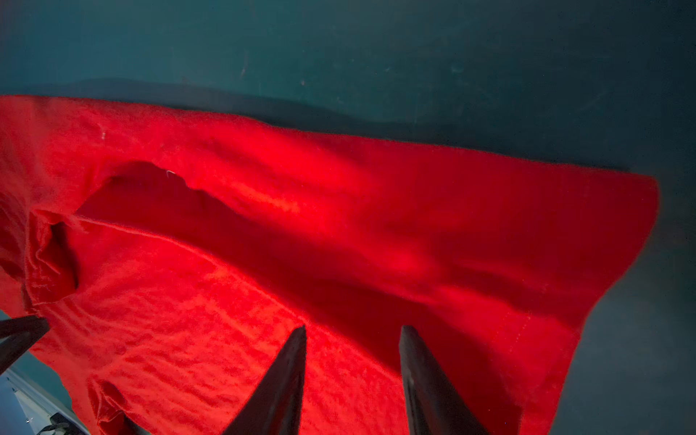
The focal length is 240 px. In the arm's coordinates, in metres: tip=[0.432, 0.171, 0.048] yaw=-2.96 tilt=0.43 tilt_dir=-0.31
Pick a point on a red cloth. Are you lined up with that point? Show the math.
Red cloth: pixel (194, 231)
Where the gripper would land: (369, 298)
Gap right in the image ≈ -0.102 m
Gap up in the image ≈ 0.024 m
Image right, in the arm's axes = (cos(yaw), sin(yaw)) = (cos(-2.96), sin(-2.96)) = (-0.984, -0.181)
Image up, in the arm's axes = (-sin(yaw), cos(yaw)) = (0.181, -0.984)
Move = gap right × image right + gap up × image up = -0.102 × (-0.984, -0.181) + 0.024 × (0.181, -0.984) = (0.105, -0.005) m
Target = tip + move = (0.432, 0.171) + (0.105, -0.005) = (0.537, 0.166) m
Distance to move = √(0.105² + (-0.005)²) = 0.105 m
Lined up (within 0.02 m)? 0.105 ≥ 0.02, so no
